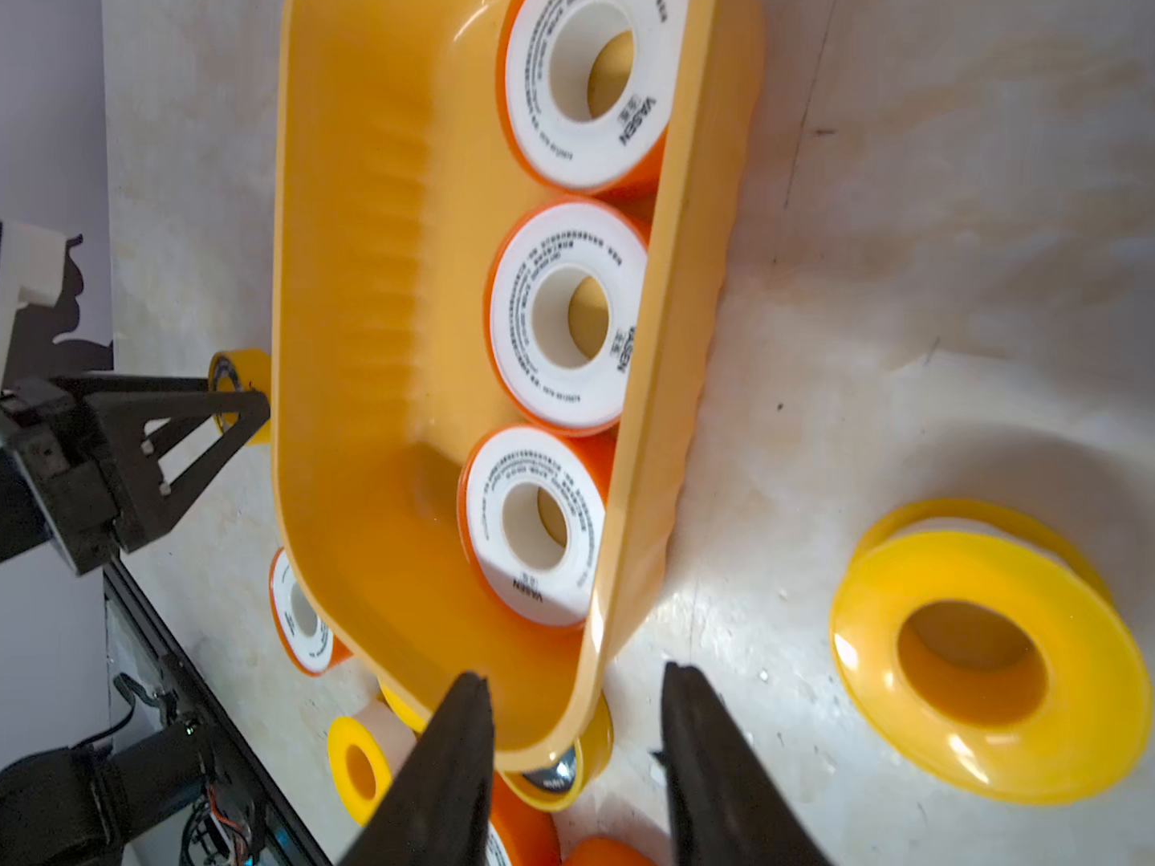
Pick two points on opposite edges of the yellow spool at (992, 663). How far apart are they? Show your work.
Actual size ≈ 6.0 cm
Opposite edges: (937, 775), (1057, 534)
Size in the image = √((1057 − 937)² + (775 − 534)²) = 269 px
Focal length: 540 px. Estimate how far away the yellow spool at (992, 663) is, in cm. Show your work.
Distance from the camera = focal length × actual size ÷ size in the image = 540 × 6.0 ÷ 269 = 12.0 cm
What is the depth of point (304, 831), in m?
0.39
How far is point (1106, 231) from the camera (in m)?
0.12
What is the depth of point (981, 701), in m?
0.13
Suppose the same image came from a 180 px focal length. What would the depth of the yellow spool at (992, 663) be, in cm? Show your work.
Distance from the camera = focal length × actual size ÷ size in the image = 180 × 6.0 ÷ 269 = 4.0 cm
